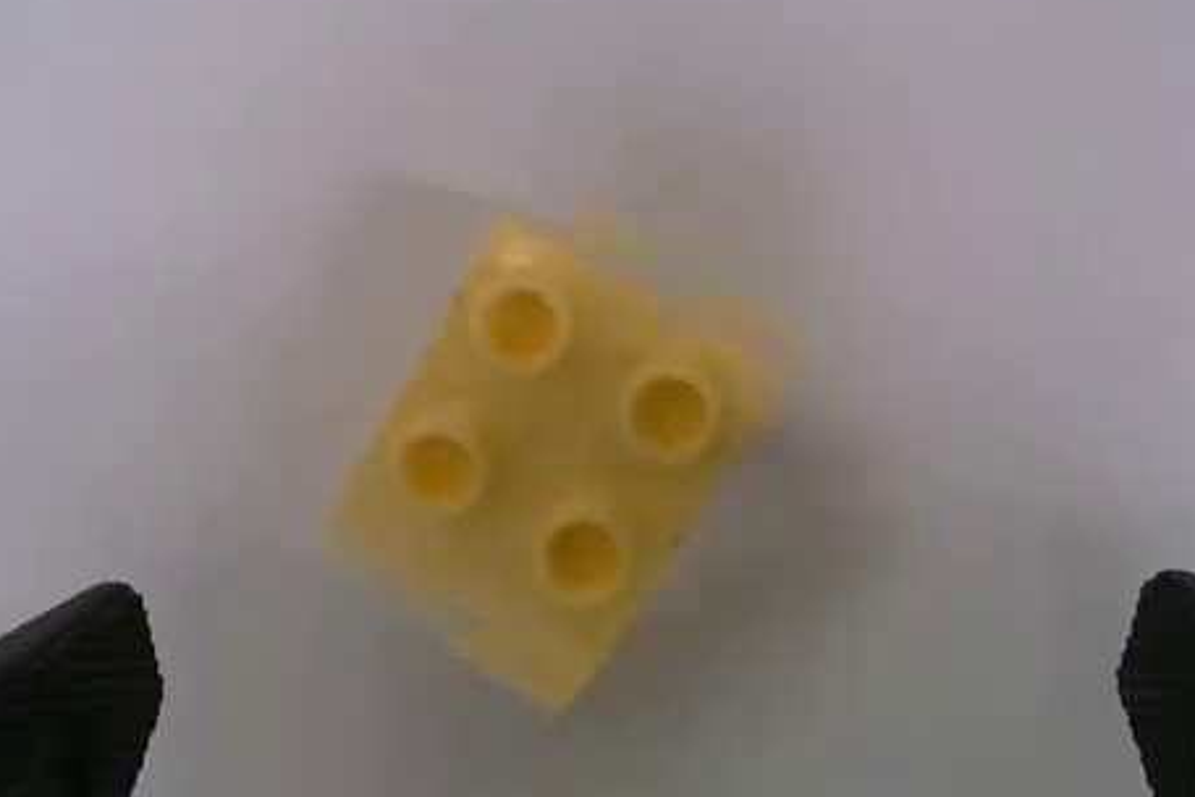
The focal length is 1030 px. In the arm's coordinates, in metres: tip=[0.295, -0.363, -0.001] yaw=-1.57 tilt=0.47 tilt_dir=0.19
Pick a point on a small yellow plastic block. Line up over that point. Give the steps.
Small yellow plastic block: pixel (559, 436)
Spot straight below the gripper: (648, 616)
Gap right in the picture ≈ -0.008 m
Gap up in the picture ≈ 0.018 m
Picture right, in the arm's axes = (cos(yaw), sin(yaw)) = (cos(-1.57), sin(-1.57)) = (0.001, -1.000)
Picture up, in the arm's axes = (-sin(yaw), cos(yaw)) = (1.000, 0.001)
Move = gap right × picture right + gap up × picture up = -0.008 × (0.001, -1.000) + 0.018 × (1.000, 0.001) = (0.018, 0.008) m
New position = tip + move = (0.295, -0.363) + (0.018, 0.008) = (0.313, -0.355) m
Distance to move = √(0.018² + 0.008²) = 0.01970 m
Lined up before moving (within 0.02 m)? 0.01970 < 0.02, so yes
